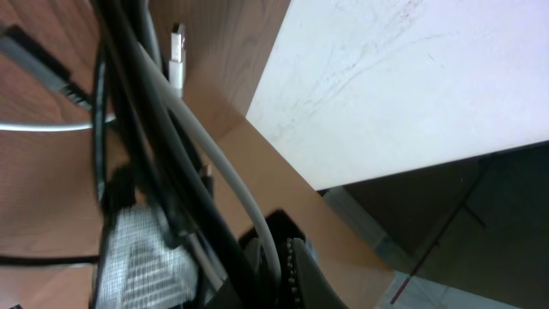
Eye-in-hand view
From the camera, how far is pixel 500,114, in inches?
Answer: 13 inches
Depth to pixel 407,244, please. Measure in inches.
Answer: 41 inches
Of pixel 369,251 and pixel 382,54, which sits deeper in the scene?
Answer: pixel 369,251
Which is farther from the spot the photo was taken from, pixel 481,15 or pixel 474,83?
Answer: pixel 474,83
